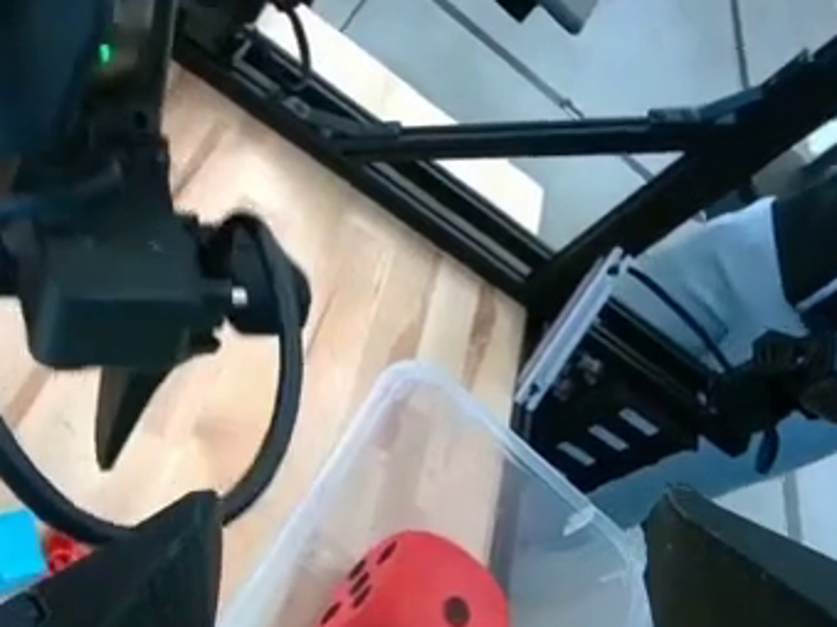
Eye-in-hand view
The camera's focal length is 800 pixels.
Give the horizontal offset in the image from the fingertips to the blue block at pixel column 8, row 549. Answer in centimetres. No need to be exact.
left by 17 cm
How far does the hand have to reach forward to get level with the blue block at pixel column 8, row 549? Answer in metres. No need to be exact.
approximately 0.22 m
